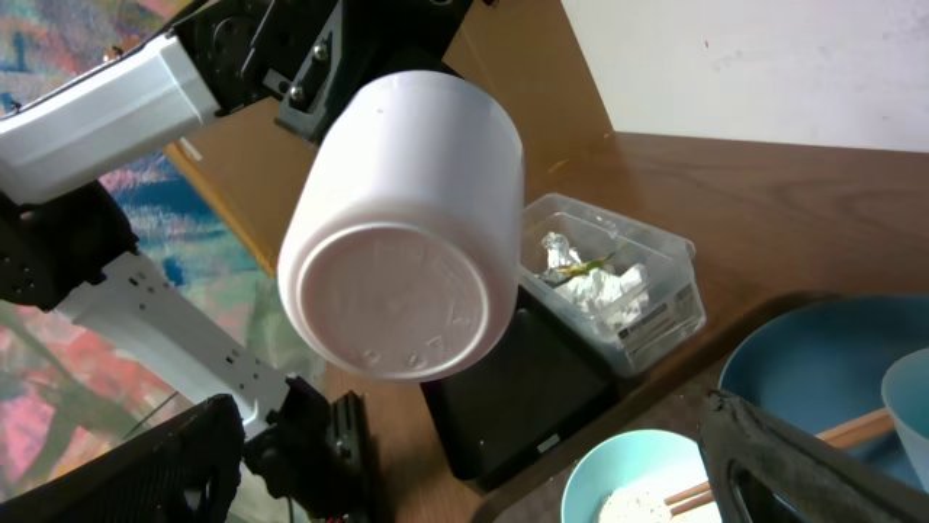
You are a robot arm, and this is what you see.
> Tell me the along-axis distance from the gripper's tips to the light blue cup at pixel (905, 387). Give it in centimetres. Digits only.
14.3
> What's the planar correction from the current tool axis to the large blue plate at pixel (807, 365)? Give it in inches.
right 10.9, down 6.3
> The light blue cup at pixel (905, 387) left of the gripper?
Nope.
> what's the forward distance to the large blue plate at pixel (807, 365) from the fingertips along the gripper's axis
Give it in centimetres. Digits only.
23.4
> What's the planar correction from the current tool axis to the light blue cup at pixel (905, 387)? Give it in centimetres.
right 25.3, down 10.6
